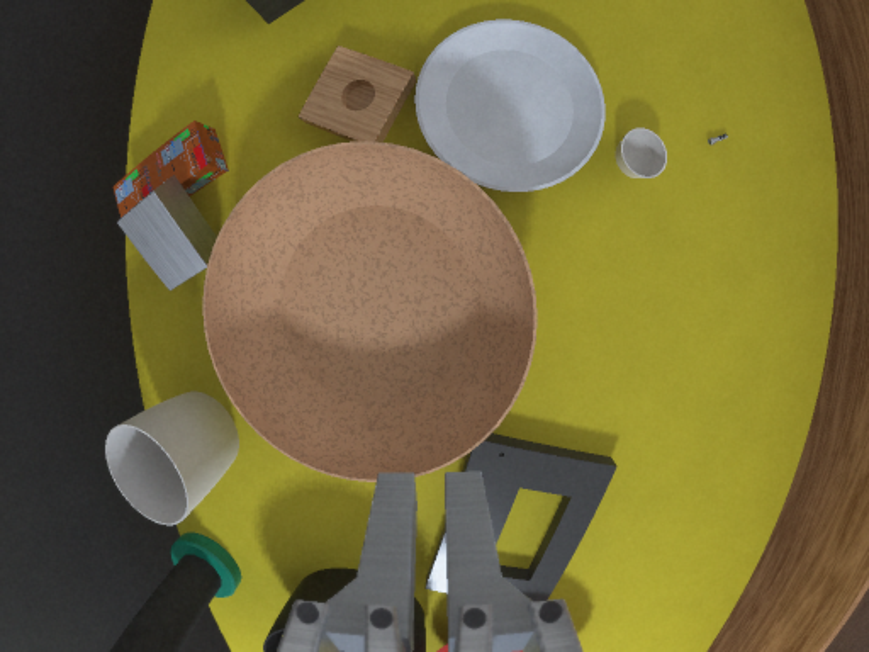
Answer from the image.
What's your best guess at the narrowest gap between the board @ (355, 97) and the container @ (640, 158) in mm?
around 156 mm

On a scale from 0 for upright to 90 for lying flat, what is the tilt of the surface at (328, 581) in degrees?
around 6 deg

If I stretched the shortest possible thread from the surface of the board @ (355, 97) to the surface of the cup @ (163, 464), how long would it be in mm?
around 246 mm

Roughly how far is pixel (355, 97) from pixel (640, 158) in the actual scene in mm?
around 219 mm

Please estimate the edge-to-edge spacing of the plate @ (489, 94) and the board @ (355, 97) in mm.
around 4 mm

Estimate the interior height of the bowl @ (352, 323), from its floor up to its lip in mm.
around 58 mm

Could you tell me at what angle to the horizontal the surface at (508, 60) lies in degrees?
around 0 deg

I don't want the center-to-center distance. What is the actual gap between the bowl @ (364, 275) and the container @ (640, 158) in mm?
around 108 mm

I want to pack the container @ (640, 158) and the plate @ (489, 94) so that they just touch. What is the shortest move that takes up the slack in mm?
around 15 mm

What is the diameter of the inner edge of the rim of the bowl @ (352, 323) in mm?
around 212 mm

